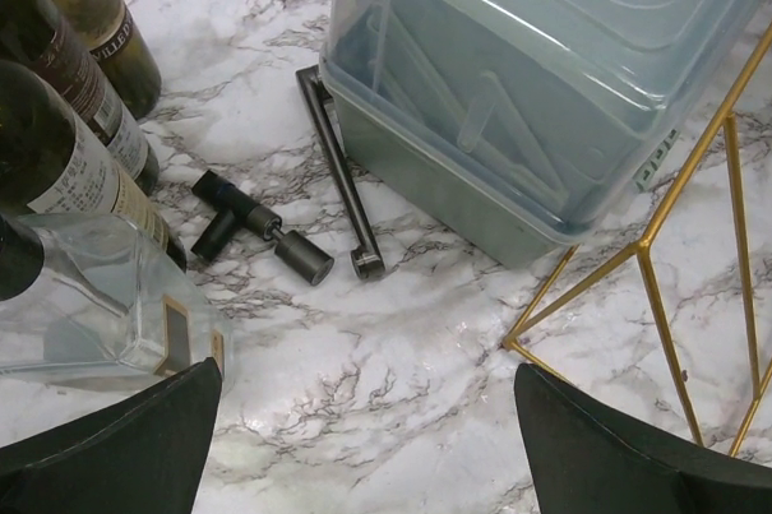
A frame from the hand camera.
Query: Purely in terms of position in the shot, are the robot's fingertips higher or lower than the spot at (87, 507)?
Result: Higher.
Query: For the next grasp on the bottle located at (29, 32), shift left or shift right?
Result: Left.
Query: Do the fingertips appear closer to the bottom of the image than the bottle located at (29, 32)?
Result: Yes.
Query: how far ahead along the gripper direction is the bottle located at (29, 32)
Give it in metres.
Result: ~0.190 metres.
